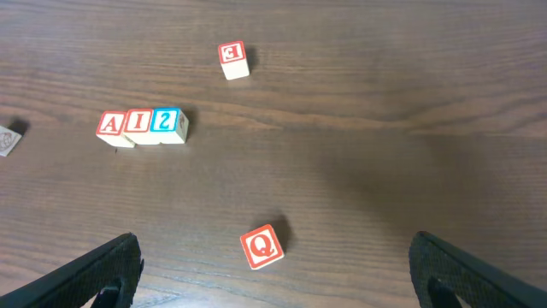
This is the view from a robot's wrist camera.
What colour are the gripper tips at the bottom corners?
They are black.
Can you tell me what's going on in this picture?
Several small blocks marked with letters and numbers are scattered on a brown wood-grain surface, with two dark gripper tips poking in at the bottom corners.
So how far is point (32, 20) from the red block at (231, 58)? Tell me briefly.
I'd say 351 millimetres.
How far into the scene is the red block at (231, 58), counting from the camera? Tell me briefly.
Roughly 323 millimetres.
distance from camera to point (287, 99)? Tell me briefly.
I'd estimate 330 millimetres.
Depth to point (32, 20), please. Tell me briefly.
The camera is 425 millimetres from point (32, 20).
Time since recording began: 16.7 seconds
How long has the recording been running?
16.7 seconds
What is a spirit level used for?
It is used to check whether a surface is perfectly horizontal or vertical.
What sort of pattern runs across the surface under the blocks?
A streaky wood grain
